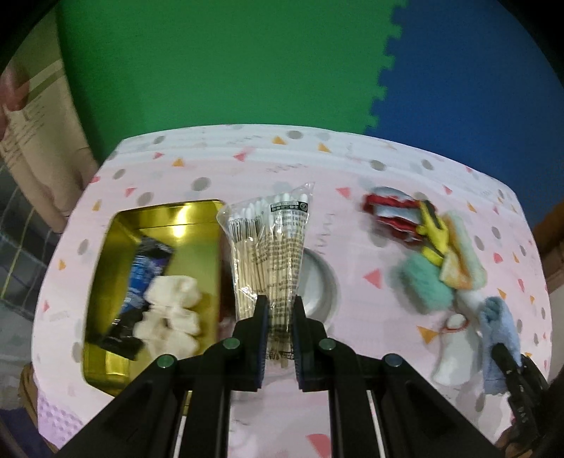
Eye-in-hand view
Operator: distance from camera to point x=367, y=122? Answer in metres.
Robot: around 0.388 metres
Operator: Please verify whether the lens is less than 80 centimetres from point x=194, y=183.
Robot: yes
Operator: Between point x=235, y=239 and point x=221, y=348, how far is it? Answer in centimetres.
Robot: around 7.1 centimetres
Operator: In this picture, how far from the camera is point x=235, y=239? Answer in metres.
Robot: around 0.129 metres
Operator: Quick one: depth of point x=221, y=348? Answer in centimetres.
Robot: around 7.1 centimetres
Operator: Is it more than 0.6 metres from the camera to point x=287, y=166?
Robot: no
